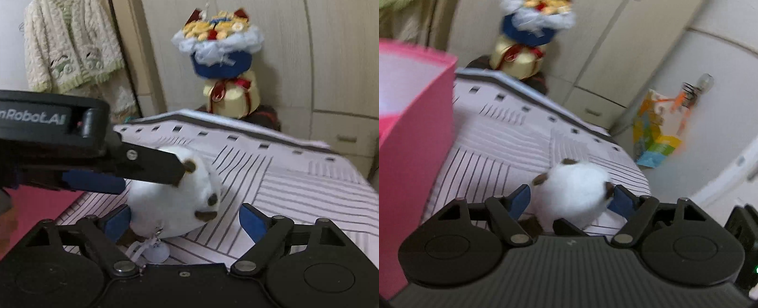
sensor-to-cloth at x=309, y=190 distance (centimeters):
19.8
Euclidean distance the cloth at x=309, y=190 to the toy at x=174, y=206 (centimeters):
15.6
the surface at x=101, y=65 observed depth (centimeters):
100.2
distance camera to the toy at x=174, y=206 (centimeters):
13.9
